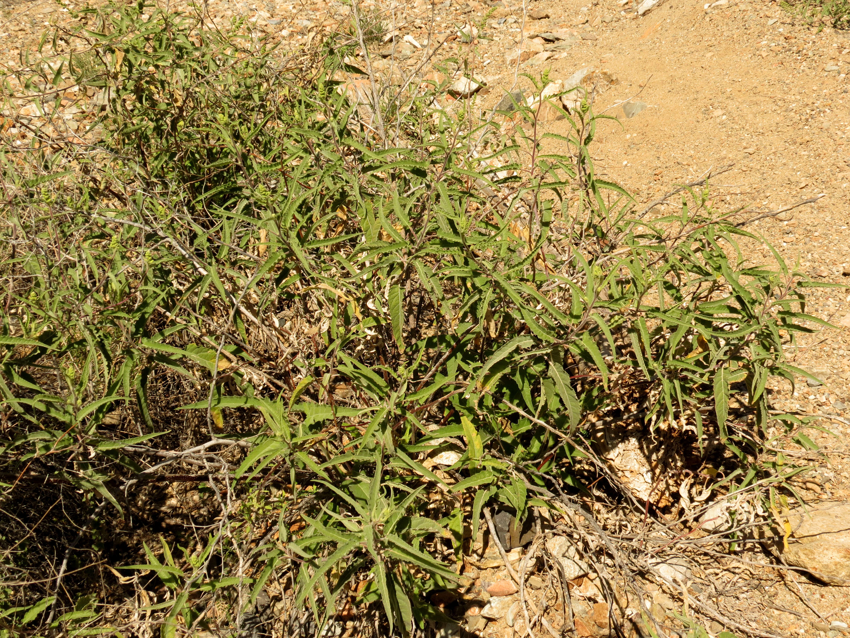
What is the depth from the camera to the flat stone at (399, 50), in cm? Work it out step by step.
Opposite edges: (380, 50), (411, 56)
Real span across the view ≈ 29.1 cm
Span in pixels = √((411 - 380)² + (56 - 50)²) = 32 px
Focal length ≈ 570 px
Depth = focal length × real span / span in pixels = 570 × 29.1 / 32 = 518.3 cm
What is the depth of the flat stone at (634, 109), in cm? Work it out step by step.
Opposite edges: (626, 116), (645, 103)
Real span across the view ≈ 17.4 cm
Span in pixels = √((645 - 626)² + (116 - 103)²) = 23 px
Depth = focal length × real span / span in pixels = 570 × 17.4 / 23 = 431.2 cm
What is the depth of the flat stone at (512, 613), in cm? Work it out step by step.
Opposite edges: (517, 601), (508, 626)
Real span across the view ≈ 9.7 cm
Span in pixels = √((517 - 508)² + (626 - 601)²) = 27 px
Depth = focal length × real span / span in pixels = 570 × 9.7 / 27 = 204.8 cm
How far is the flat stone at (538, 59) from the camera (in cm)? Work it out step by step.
Opposite edges: (527, 66), (550, 51)
Real span across the view ≈ 24.7 cm
Span in pixels = √((550 - 527)² + (66 - 51)²) = 27 px
Depth = focal length × real span / span in pixels = 570 × 24.7 / 27 = 521.4 cm
